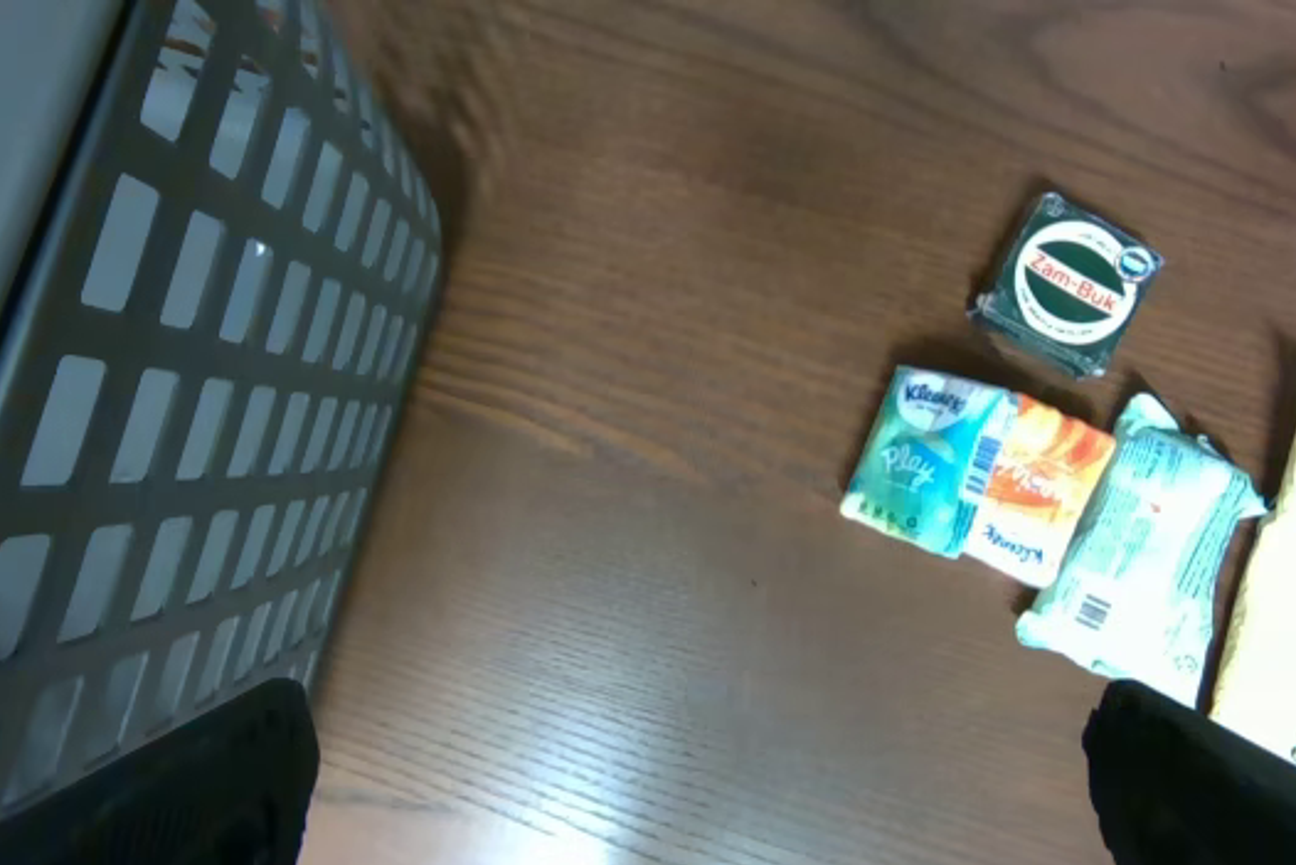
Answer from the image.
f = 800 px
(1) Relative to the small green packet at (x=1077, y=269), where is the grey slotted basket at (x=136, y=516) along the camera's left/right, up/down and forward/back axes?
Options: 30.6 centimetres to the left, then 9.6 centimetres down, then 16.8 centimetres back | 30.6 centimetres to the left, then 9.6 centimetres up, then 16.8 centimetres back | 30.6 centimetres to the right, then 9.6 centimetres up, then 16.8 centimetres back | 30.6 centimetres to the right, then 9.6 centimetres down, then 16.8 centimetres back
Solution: 30.6 centimetres to the left, then 9.6 centimetres down, then 16.8 centimetres back
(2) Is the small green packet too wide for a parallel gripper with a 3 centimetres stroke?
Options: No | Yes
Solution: Yes
